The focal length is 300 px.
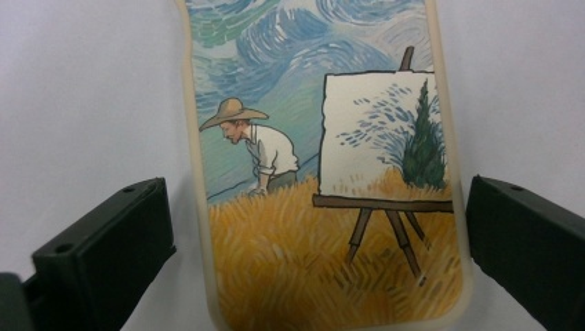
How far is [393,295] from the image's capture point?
3.52 inches

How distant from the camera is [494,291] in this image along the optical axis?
91 mm

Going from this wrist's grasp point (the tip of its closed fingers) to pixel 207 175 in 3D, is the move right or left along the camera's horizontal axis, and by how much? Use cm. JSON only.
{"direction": "left", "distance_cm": 3.6}

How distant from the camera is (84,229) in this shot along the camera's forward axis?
0.201ft

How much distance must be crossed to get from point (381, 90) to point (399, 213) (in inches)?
1.51

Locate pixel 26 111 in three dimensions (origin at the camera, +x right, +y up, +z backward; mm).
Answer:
(-96, 20, -107)

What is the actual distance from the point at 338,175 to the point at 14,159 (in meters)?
0.115

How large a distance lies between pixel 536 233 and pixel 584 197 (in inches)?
2.48

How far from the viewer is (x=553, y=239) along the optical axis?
0.059 m

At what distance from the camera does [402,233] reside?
0.297 ft

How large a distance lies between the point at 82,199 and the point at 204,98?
0.192 ft

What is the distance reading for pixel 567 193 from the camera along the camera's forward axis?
10.2 cm

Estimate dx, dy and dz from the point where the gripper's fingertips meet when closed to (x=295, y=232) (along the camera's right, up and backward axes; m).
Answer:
(-0.009, -0.013, 0.022)

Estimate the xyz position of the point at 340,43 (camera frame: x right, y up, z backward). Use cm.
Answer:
(1.5, 3.9, -9.4)

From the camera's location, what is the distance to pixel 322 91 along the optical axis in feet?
0.308

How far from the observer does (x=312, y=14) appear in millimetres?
95

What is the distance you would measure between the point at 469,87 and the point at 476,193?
0.044 metres

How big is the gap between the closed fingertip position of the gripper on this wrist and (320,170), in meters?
0.022

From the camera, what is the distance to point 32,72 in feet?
0.353

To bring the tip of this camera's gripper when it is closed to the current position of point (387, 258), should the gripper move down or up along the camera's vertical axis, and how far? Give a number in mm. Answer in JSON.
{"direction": "down", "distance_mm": 21}

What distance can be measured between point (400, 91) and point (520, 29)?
0.054 metres

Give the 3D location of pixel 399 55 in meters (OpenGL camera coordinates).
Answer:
(0.034, 0.035, -0.094)
